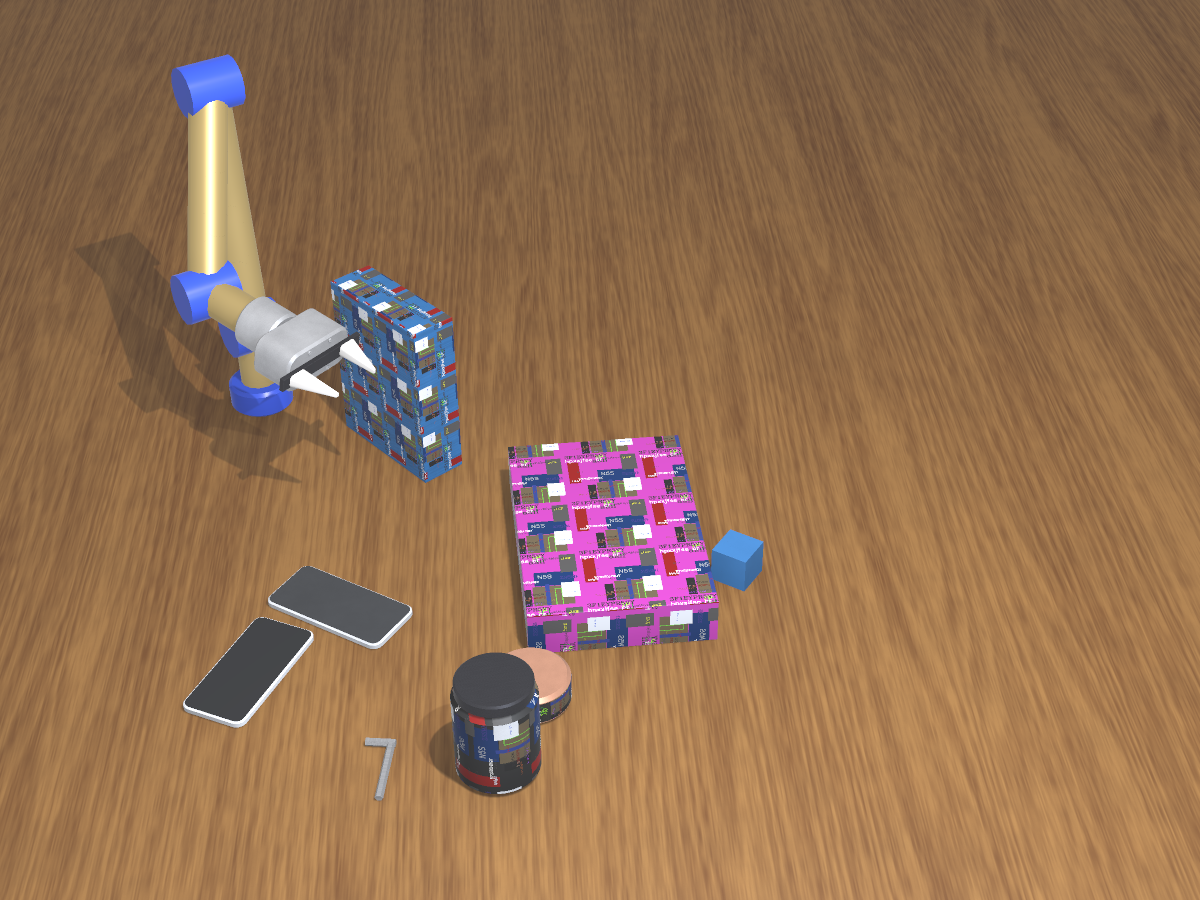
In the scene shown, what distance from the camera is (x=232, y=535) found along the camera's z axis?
208.0 cm

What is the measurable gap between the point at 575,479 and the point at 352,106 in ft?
3.823

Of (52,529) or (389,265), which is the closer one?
(52,529)

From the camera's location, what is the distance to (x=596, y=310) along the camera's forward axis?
246.8 cm

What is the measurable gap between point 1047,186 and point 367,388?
1167 mm

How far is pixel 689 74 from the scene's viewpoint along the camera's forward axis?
10.104ft

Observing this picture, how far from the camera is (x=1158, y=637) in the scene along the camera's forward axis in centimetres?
192.6

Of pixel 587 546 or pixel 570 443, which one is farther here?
pixel 570 443

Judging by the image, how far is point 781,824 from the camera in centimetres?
171.9

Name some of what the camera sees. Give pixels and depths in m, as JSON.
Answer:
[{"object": "phone", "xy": [340, 607], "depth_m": 1.964}]

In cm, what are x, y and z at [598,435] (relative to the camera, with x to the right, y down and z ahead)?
(-0.2, -1.8, 223.2)

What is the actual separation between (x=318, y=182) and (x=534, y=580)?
107.6cm

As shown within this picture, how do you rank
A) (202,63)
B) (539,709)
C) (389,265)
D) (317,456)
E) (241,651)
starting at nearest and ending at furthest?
(539,709), (241,651), (202,63), (317,456), (389,265)

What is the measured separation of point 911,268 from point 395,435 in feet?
2.703

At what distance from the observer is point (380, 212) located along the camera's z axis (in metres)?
2.697

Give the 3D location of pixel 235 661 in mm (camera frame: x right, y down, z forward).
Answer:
(-384, 223, 1897)

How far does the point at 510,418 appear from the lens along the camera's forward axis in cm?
226.4

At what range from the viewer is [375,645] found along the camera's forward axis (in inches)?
75.49
